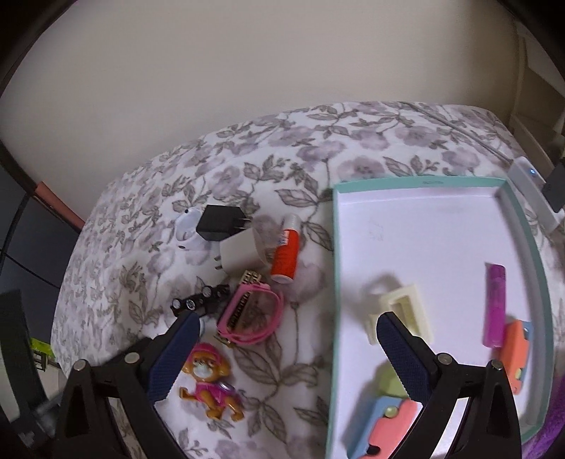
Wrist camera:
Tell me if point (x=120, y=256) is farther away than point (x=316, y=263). yes
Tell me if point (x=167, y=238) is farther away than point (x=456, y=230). yes
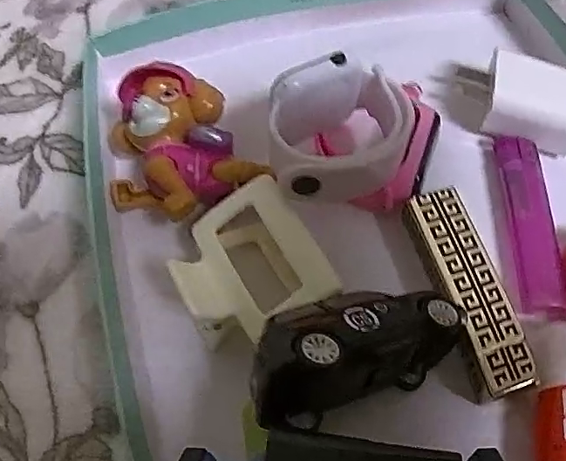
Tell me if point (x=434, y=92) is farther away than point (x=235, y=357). yes
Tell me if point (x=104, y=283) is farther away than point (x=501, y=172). no
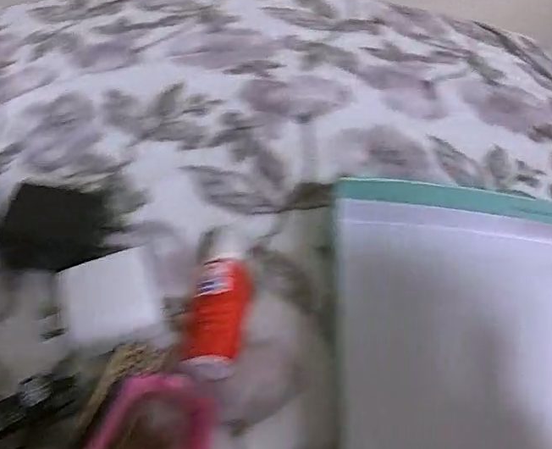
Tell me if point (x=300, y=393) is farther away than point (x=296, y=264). no
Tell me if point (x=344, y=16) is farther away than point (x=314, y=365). yes
